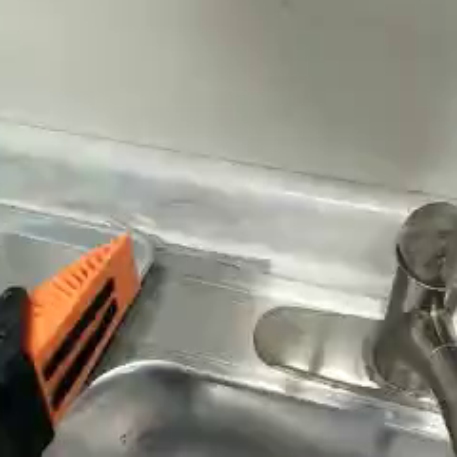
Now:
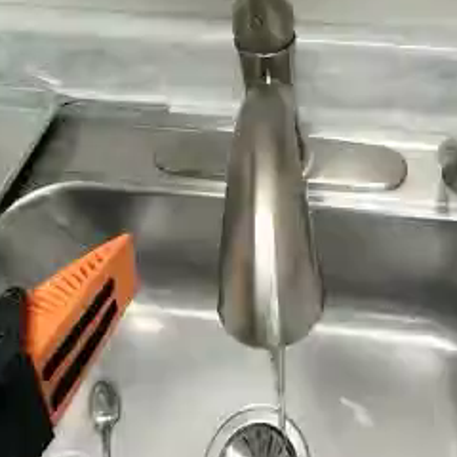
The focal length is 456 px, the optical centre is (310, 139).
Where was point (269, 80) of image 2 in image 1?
[434, 312]
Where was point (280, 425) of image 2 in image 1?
out of view
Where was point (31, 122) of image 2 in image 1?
hidden
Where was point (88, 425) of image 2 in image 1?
out of view
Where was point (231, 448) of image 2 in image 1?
out of view
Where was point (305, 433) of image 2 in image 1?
out of view
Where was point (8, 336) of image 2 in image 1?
on the gripper
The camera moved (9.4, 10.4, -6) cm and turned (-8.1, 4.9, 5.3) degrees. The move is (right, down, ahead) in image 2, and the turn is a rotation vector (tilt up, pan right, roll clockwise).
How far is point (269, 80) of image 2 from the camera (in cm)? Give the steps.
Match in image 1: (434, 312)
Lens distortion: small
Corrected for the turn = (434, 312) rotated by (8.1, -4.9, -5.3) degrees = (400, 229)
Parallax in y = 229 − 80 = 149 px
Pixels from centre = 229 − 139 = 90 px
Depth = (focal length × move down − pixels from centre × move ahead) / parallax = (456 × 10.4 − 90 × (-6)) / 149 = (4742.4 − (-540)) / 149 = 5282.4 / 149 = 35.5 cm
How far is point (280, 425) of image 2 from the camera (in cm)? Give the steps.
Match in image 1: out of view, so can't triangulate
Estimated depth ≈ 49.1 cm
